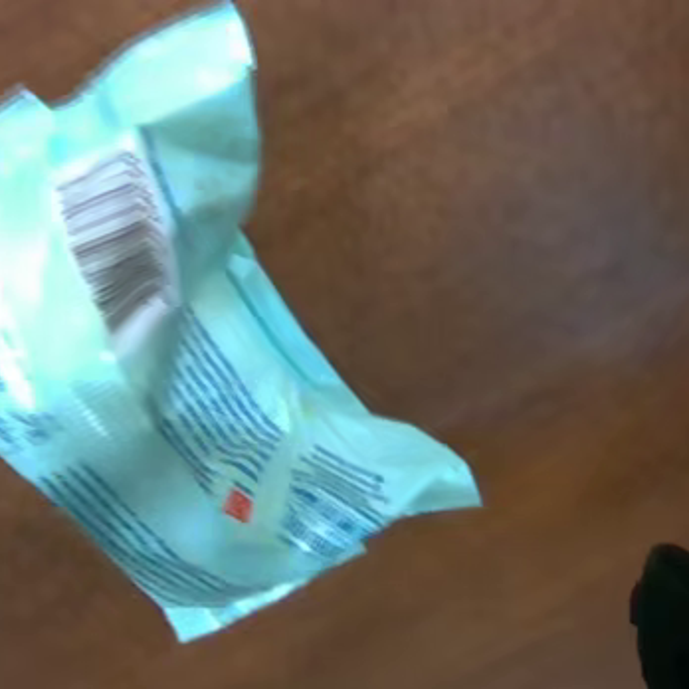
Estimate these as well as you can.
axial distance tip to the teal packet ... 1.7 centimeters
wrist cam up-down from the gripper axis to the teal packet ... up: 4.1 centimeters
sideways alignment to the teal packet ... left: 3.7 centimeters
